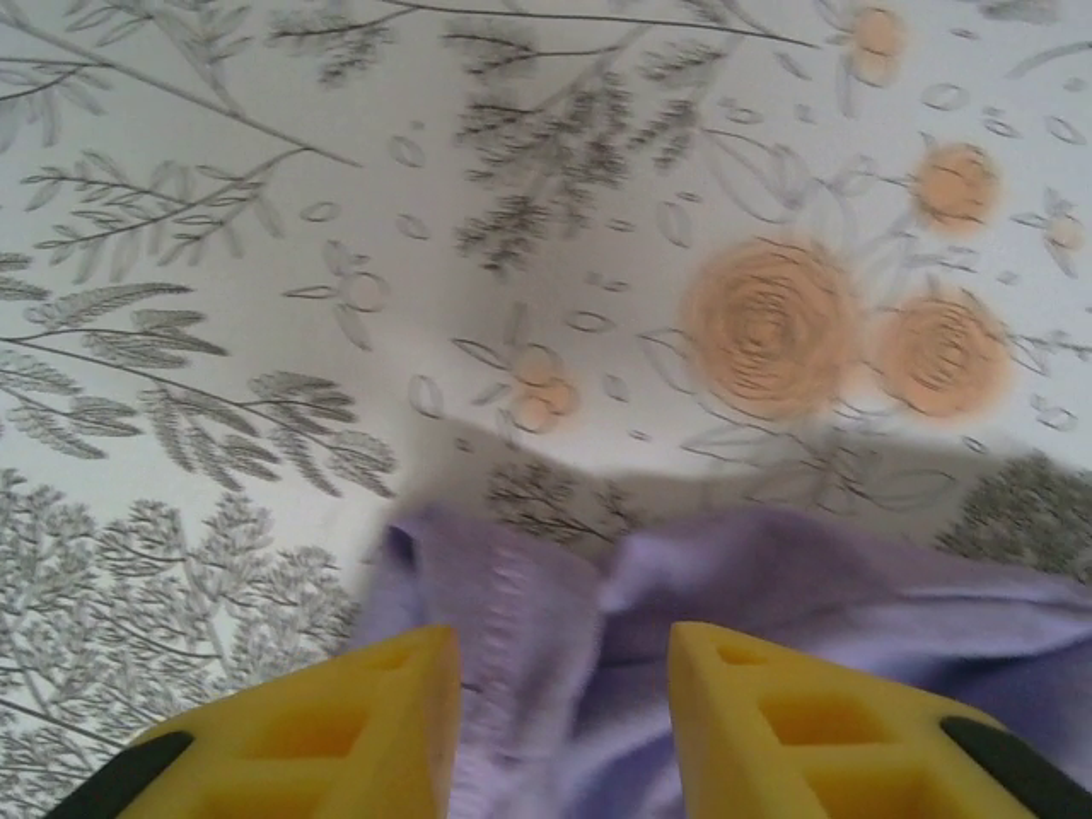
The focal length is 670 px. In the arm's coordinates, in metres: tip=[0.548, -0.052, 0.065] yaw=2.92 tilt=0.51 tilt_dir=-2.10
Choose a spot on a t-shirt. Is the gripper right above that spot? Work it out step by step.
T-shirt: at (819, 582)
Going straight down, the gripper lands at: (541, 612)
Gap right in the image ≈ 0.054 m
Gap up in the image ≈ 0.003 m
Image right, in the arm's axes = (cos(yaw), sin(yaw)) = (cos(2.92), sin(2.92)) = (-0.976, 0.220)
Image up, in the arm's axes = (-sin(yaw), cos(yaw)) = (-0.220, -0.976)
Move = gap right * image right + gap up * image up = 0.054 * (-0.976, 0.220) + 0.003 * (-0.220, -0.976) = (-0.053, 0.009) m
New position = tip + move = (0.548, -0.052) + (-0.053, 0.009) = (0.495, -0.043) m
Length of the move = sqrt((-0.053)^2 + 0.009^2) = 0.054 m
Lined up (within 0.02 m)? 0.054 >= 0.02, so no
